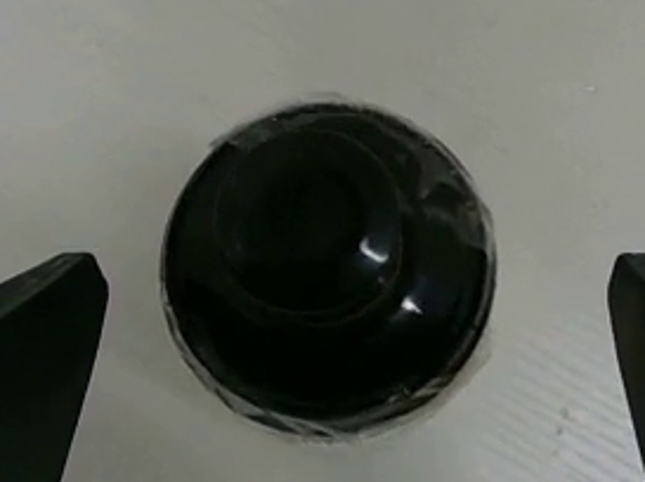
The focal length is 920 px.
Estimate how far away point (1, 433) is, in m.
0.11
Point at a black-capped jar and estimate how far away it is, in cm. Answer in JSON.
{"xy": [324, 268], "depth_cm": 12.3}
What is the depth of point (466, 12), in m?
0.28
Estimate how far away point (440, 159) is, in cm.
16.0
